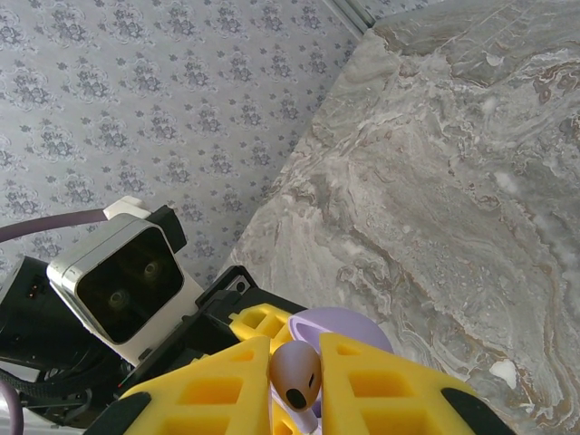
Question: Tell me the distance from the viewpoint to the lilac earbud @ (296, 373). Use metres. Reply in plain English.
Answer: I'd estimate 0.081 m.

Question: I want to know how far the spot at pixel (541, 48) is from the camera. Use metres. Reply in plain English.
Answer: About 0.390 m from the camera.

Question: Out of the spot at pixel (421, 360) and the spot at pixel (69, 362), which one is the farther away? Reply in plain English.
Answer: Looks like the spot at pixel (421, 360).

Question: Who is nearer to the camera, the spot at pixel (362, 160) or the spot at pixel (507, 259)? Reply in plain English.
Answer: The spot at pixel (507, 259), by the look of it.

